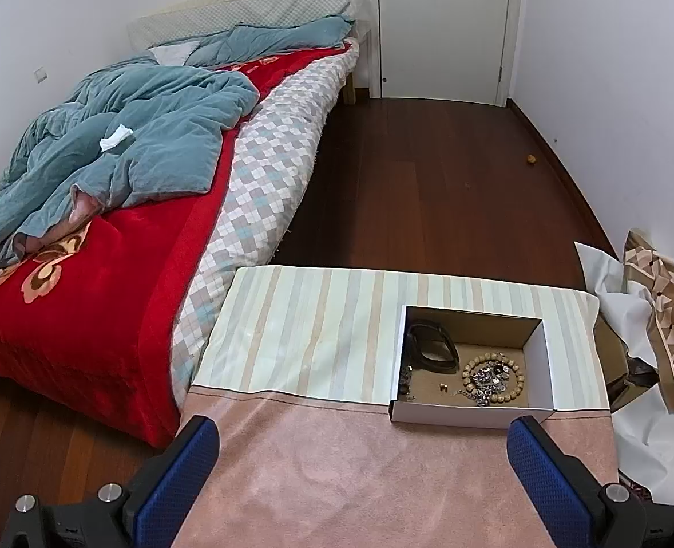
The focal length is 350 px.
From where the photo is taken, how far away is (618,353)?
2.083 ft

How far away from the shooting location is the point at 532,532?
264 millimetres

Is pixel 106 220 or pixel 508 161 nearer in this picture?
pixel 106 220

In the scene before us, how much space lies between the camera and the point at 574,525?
5.3cm

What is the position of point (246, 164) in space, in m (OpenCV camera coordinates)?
(-0.200, -0.243, 0.730)

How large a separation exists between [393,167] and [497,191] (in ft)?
1.565

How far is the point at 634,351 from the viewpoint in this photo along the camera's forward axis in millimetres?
625

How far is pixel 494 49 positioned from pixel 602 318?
6.250 feet

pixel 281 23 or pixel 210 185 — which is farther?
pixel 281 23

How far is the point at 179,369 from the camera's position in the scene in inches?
17.26

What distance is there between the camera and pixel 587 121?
111.7 centimetres

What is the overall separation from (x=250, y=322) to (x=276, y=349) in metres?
0.063

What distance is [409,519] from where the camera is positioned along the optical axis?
30.1 centimetres

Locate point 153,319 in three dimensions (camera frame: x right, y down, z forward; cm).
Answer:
(-26.0, 5.7, 44.4)

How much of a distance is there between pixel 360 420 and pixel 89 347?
1.401 feet

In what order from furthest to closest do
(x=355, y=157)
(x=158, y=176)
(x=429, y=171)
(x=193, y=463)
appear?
(x=355, y=157), (x=429, y=171), (x=158, y=176), (x=193, y=463)

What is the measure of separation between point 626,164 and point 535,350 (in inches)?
41.54

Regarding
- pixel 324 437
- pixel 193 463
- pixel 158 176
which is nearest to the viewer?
pixel 193 463

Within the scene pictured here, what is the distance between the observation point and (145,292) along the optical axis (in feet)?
1.548

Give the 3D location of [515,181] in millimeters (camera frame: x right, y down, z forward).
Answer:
(813, -448, 1438)

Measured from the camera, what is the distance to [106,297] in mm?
474

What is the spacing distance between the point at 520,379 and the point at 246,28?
218.6 cm

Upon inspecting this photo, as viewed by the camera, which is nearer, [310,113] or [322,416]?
[322,416]
